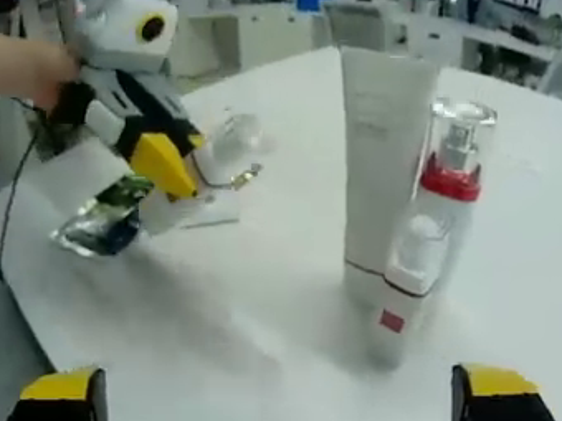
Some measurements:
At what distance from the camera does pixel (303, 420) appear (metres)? 0.200 metres.
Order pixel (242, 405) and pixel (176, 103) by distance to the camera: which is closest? Pixel (242, 405).
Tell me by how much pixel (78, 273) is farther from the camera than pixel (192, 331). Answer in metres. 0.055 metres.
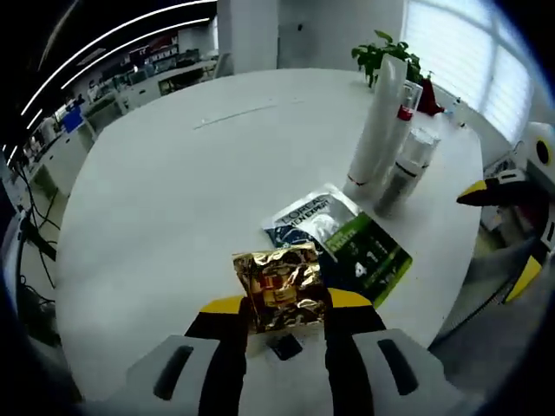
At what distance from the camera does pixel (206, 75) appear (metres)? 2.208 metres.
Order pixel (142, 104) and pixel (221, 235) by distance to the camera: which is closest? Pixel (221, 235).
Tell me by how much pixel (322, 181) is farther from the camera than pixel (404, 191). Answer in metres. 0.086 metres.
